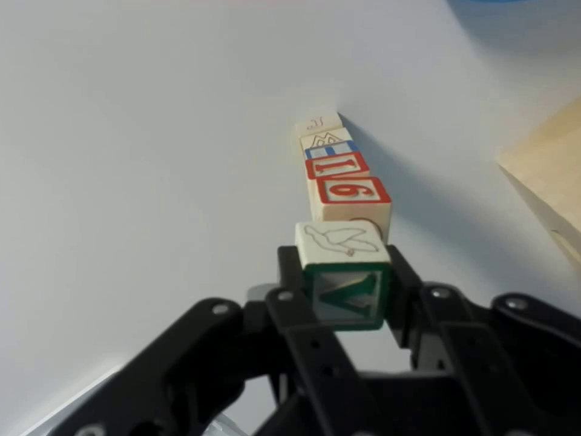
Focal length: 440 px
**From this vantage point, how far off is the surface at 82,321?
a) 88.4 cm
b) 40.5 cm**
b

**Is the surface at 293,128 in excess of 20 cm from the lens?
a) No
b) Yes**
b

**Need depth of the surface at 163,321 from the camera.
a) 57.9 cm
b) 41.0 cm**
b

